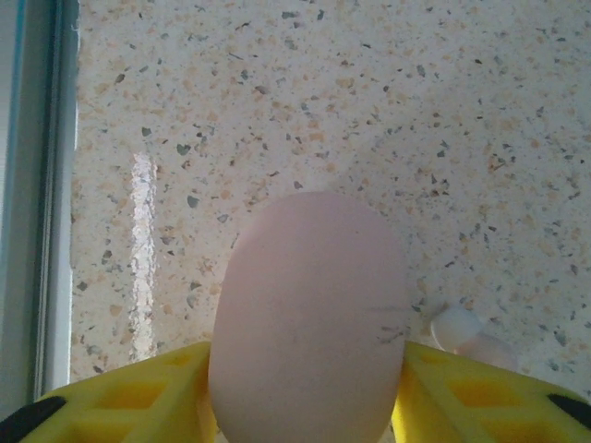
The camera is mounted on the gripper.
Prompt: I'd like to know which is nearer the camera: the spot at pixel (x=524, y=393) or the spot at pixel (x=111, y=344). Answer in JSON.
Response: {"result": "spot at pixel (x=524, y=393)"}

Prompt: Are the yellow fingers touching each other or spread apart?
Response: The yellow fingers are spread apart, with a pale pink rounded object between them.

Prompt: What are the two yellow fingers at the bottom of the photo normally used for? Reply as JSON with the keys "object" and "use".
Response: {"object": "yellow gripper fingers", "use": "grasping and holding objects"}

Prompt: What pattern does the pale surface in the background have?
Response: Speckled with grey and tan flecks

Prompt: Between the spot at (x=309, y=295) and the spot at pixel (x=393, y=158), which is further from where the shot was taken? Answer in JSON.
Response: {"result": "spot at pixel (x=393, y=158)"}

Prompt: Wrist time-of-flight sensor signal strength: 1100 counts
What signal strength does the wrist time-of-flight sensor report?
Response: The wrist time-of-flight sensor reports a signal strength of 1100 counts.

